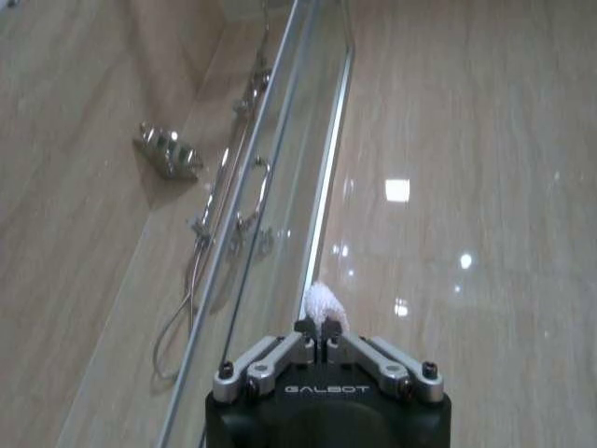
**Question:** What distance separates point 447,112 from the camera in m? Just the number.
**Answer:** 1.20

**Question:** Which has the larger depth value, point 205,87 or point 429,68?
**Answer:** point 205,87

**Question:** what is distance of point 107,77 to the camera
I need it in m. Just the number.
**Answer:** 1.22

